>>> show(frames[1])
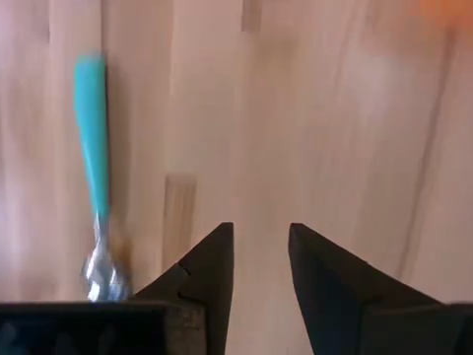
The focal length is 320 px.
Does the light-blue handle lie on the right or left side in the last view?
left

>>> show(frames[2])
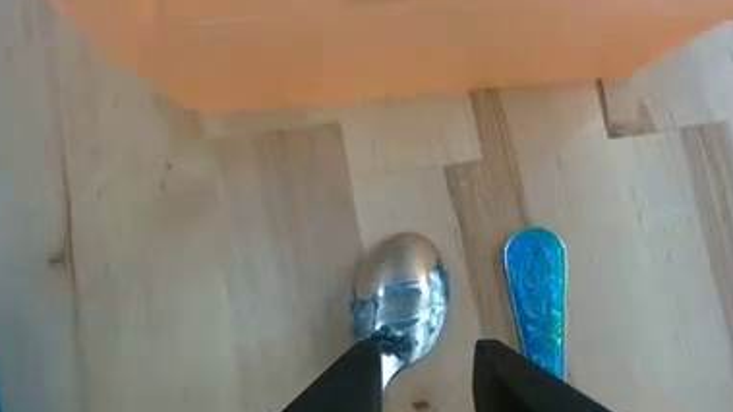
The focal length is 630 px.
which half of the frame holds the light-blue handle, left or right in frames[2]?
right

